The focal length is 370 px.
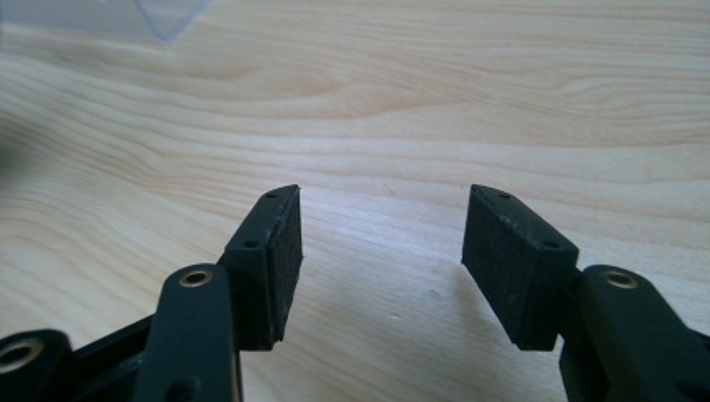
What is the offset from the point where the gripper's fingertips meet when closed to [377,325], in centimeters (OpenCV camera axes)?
(-0.1, 3.3, 0.4)

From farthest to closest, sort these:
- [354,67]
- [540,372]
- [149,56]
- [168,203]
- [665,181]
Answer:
[149,56] > [354,67] > [168,203] > [665,181] > [540,372]

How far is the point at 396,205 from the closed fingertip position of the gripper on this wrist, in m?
0.027

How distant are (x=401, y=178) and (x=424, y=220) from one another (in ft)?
0.067

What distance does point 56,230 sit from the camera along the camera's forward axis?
15.7 cm

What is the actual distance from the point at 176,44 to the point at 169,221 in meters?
0.129

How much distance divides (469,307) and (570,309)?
0.153 ft

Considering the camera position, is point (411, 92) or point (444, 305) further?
point (411, 92)

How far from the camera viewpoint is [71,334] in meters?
0.130

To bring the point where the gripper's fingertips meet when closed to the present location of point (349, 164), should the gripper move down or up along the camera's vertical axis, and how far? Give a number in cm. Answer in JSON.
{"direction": "up", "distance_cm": 2.1}

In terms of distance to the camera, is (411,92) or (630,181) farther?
(411,92)

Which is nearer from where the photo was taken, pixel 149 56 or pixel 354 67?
pixel 354 67

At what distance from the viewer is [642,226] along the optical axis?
0.119m

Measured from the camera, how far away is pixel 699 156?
129mm

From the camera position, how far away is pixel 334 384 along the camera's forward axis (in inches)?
4.29

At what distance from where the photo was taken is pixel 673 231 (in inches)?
4.60

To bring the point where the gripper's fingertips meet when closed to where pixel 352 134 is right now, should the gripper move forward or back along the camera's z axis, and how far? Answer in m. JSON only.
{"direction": "forward", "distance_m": 0.047}

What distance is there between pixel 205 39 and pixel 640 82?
0.224 meters

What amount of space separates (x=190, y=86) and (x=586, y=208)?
19.4cm

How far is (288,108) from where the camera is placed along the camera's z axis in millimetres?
174

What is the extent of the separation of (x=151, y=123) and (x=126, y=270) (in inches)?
3.18

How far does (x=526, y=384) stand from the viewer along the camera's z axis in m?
0.102

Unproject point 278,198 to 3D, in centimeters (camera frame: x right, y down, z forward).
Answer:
(-1.9, -0.1, 9.4)

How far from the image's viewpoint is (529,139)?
14.3 centimetres

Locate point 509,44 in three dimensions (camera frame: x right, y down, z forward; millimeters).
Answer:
(75, -75, 174)

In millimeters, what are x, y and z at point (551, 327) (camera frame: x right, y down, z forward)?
(41, 26, 75)

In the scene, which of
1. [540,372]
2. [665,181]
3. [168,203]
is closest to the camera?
[540,372]
